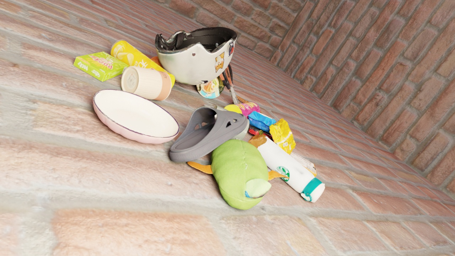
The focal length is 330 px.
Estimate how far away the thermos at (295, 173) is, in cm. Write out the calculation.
Opposite edges: (260, 144), (320, 196)
Physical size across the line of sight ≈ 22.0 cm
Size in pixels = sqrt((320 - 260)^2 + (196 - 144)^2) = 79 px
Depth = focal length * physical size / size in pixels = 330 * 22.0 / 79 = 91.9 cm
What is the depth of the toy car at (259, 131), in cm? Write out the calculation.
Opposite edges: (248, 130), (272, 138)
Physical size across the line of sight ≈ 8.7 cm
Size in pixels = sqrt((272 - 248)^2 + (138 - 130)^2) = 25 px
Depth = focal length * physical size / size in pixels = 330 * 8.7 / 25 = 114.8 cm
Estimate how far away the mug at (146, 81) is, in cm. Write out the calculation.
Opposite edges: (121, 75), (171, 89)
Physical size across the line of sight ≈ 13.9 cm
Size in pixels = sqrt((171 - 121)^2 + (89 - 75)^2) = 52 px
Depth = focal length * physical size / size in pixels = 330 * 13.9 / 52 = 88.2 cm
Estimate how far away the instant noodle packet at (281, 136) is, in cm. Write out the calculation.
Opposite edges: (276, 122), (290, 154)
Physical size across the line of sight ≈ 11.0 cm
Size in pixels = sqrt((290 - 276)^2 + (154 - 122)^2) = 35 px
Depth = focal length * physical size / size in pixels = 330 * 11.0 / 35 = 103.7 cm
